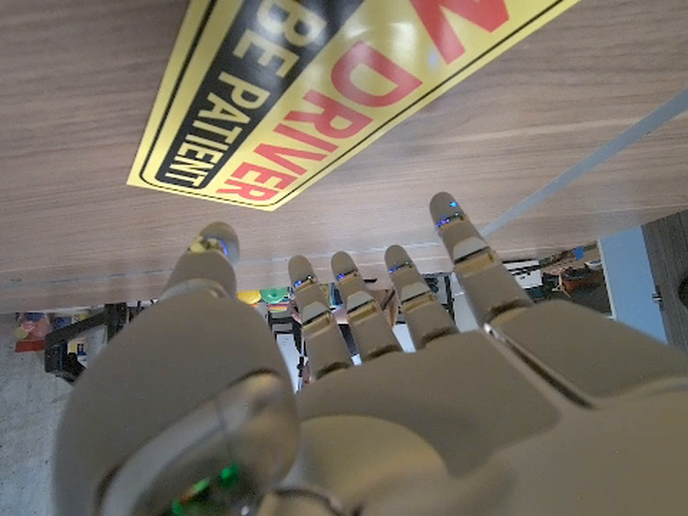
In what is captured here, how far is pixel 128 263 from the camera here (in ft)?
1.182

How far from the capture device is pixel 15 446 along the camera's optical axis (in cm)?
94.2

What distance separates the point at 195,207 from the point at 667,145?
1.060 feet

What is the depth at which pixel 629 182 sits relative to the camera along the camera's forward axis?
0.957 ft

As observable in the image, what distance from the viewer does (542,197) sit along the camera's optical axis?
0.298 meters

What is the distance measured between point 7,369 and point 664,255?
1954 mm

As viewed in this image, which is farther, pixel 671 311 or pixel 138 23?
pixel 671 311

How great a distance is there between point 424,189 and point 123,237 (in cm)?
26.7

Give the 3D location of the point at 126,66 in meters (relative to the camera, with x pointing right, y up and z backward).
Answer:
(-0.079, 0.064, -0.113)

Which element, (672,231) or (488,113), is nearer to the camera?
(488,113)

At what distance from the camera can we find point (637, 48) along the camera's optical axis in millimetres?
140

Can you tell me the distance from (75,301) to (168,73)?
2.200 ft

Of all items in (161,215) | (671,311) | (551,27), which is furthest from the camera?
(671,311)

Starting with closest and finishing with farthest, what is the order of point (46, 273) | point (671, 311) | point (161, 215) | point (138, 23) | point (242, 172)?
point (138, 23)
point (242, 172)
point (161, 215)
point (46, 273)
point (671, 311)

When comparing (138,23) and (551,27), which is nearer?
(138,23)

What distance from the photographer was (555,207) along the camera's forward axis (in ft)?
1.090

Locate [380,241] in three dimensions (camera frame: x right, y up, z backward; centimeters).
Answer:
(4.2, 1.7, -38.7)

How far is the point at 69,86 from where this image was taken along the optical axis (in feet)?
0.383

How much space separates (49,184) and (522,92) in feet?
0.858

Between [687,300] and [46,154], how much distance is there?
116.0 cm

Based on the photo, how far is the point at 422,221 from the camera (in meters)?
0.327

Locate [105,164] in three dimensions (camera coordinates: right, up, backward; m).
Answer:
(-0.132, 0.047, -0.168)

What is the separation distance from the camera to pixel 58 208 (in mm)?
210
